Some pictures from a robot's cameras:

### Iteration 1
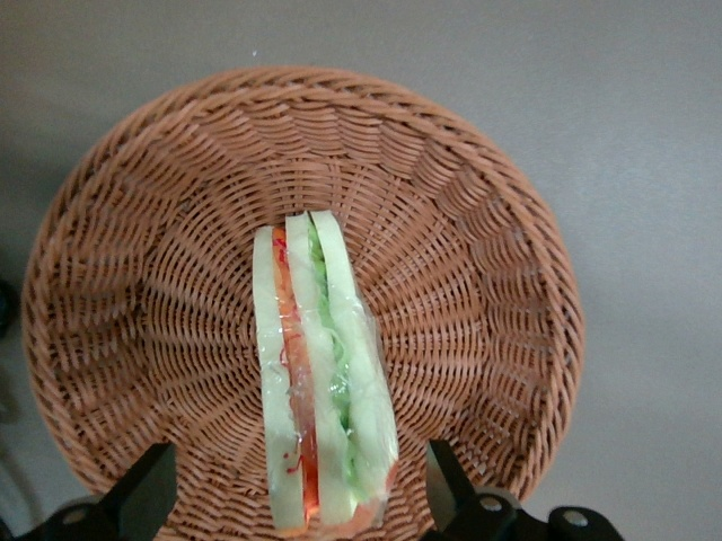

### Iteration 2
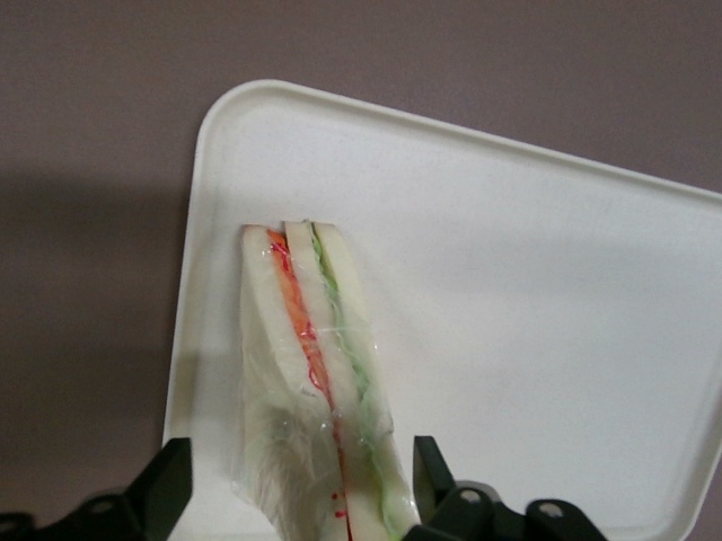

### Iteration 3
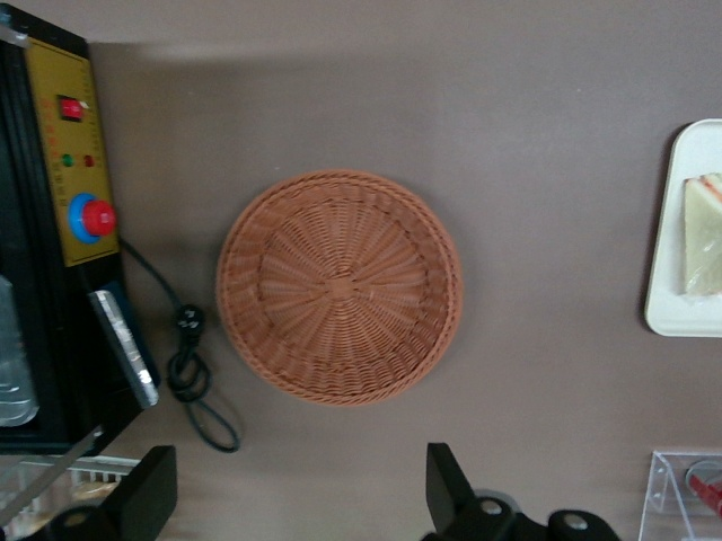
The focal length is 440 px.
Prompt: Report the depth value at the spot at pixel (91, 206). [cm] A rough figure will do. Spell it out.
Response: fifty centimetres

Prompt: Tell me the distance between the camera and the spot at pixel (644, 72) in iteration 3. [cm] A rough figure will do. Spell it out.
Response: fifty centimetres

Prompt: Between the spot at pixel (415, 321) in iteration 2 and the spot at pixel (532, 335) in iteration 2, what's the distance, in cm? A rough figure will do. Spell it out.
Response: eight centimetres

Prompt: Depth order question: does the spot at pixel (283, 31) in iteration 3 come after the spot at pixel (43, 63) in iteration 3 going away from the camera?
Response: yes

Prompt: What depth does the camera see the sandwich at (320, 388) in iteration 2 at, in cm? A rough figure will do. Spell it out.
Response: sixteen centimetres

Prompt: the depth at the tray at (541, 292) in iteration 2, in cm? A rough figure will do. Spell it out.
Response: twenty-six centimetres

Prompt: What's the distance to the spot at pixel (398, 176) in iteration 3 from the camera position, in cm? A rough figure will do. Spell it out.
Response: fifty-four centimetres

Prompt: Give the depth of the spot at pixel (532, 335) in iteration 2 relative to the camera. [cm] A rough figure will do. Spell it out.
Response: twenty-seven centimetres

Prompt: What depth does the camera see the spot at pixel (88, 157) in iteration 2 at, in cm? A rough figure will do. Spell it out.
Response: twenty centimetres

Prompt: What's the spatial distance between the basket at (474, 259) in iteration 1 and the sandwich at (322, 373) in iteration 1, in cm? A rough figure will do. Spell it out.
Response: twelve centimetres

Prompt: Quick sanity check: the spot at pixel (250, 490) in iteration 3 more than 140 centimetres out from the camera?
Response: no

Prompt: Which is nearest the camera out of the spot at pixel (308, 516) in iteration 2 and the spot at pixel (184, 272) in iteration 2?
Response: the spot at pixel (308, 516) in iteration 2

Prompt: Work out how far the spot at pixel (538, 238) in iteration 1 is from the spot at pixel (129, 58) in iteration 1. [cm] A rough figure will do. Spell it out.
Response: twenty-five centimetres

